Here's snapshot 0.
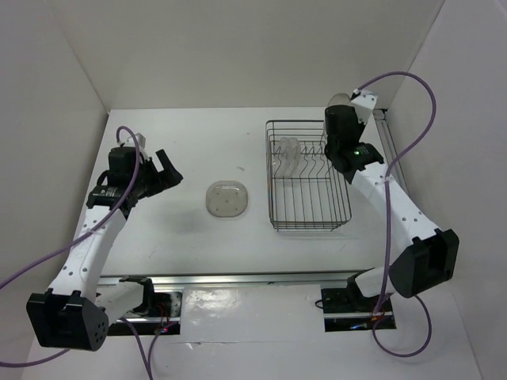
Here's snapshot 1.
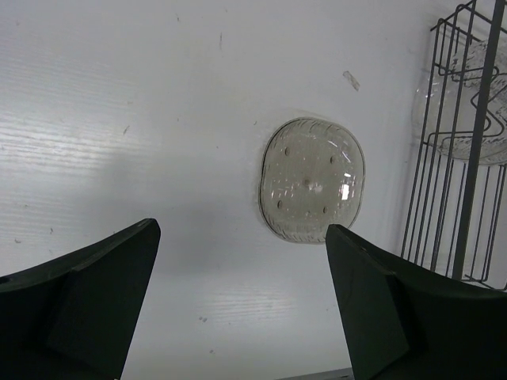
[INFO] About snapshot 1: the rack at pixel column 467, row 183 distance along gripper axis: 135 mm
